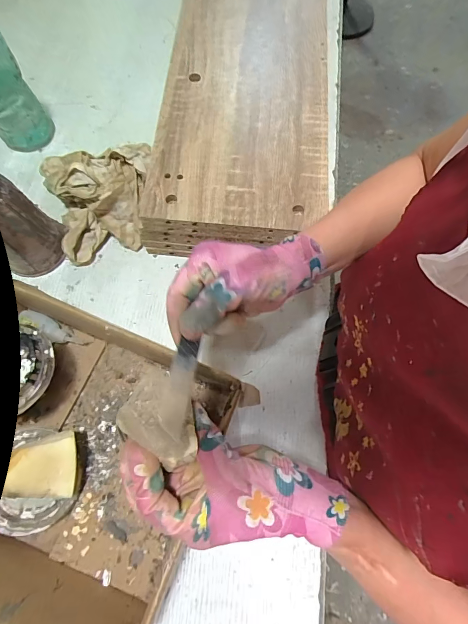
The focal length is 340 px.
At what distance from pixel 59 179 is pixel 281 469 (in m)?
0.47

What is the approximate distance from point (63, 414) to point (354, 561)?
13.63 inches

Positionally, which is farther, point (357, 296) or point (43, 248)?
point (43, 248)

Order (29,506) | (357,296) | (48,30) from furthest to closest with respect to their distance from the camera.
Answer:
(48,30) → (29,506) → (357,296)

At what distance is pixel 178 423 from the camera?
22.3 centimetres

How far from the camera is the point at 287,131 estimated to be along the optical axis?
471 mm

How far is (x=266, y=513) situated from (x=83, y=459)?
0.28 meters

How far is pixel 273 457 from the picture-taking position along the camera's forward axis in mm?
264

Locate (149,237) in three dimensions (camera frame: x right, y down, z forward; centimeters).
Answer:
(-11.5, -10.1, 46.6)

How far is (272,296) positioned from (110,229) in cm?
32.2

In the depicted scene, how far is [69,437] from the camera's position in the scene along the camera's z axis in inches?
14.69

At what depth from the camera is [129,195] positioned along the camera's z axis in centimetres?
47.7

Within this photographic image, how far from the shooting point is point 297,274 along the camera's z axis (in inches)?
11.03

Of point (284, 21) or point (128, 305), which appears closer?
point (128, 305)

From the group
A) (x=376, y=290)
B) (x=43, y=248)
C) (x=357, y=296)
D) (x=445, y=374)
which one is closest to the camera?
(x=445, y=374)

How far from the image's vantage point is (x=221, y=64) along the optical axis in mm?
509

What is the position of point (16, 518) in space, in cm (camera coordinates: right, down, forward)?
(-23.7, 22.4, 37.2)

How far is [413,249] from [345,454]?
18.7 centimetres

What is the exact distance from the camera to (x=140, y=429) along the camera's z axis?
0.731 feet

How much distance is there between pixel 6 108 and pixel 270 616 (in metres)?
0.72

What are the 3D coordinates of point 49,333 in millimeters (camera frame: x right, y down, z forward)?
(-233, 27, 434)

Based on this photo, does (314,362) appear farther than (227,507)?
Yes

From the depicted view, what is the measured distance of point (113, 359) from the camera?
1.467 ft
